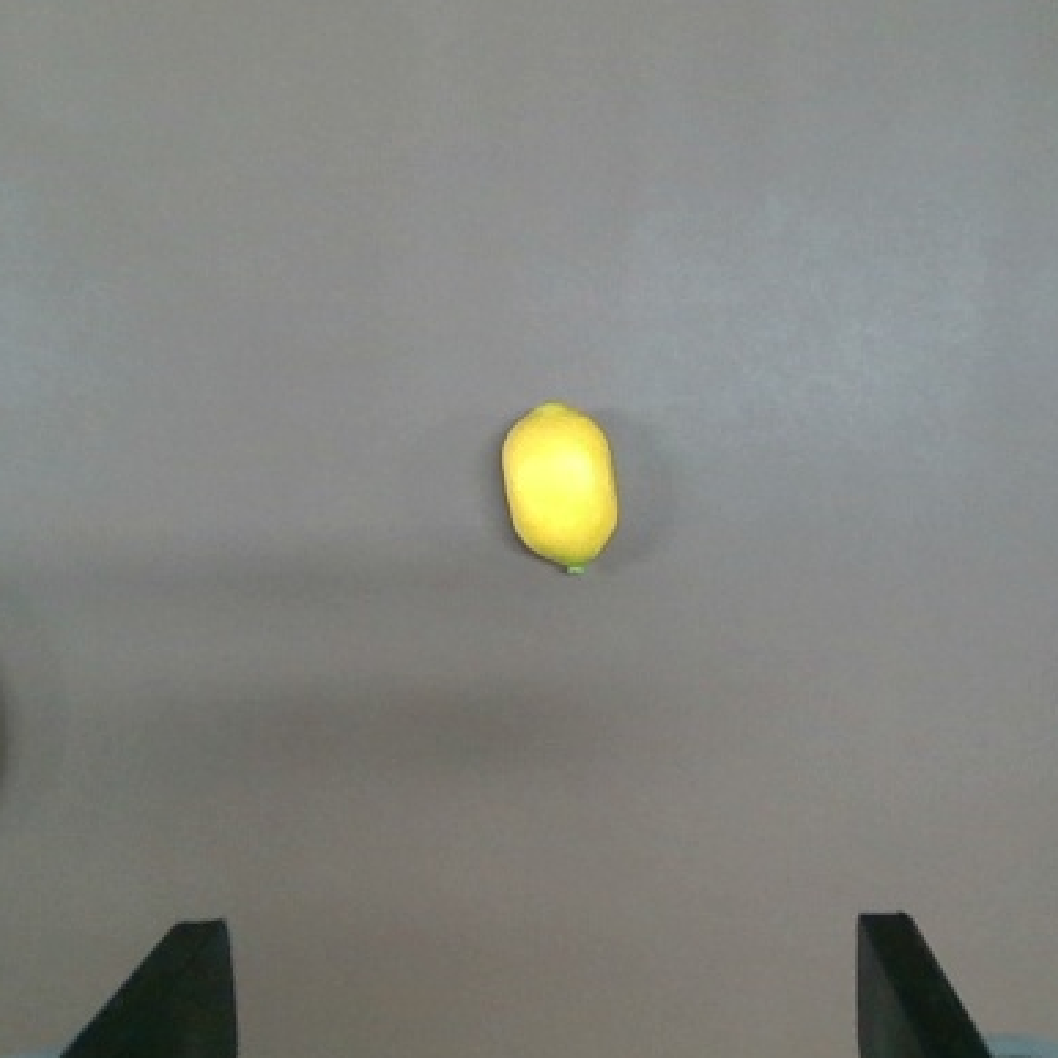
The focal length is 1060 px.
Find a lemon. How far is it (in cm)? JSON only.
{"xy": [560, 478], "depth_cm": 54.2}
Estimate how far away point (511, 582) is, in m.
0.605
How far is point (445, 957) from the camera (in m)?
0.631
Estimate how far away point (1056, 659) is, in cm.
60.2
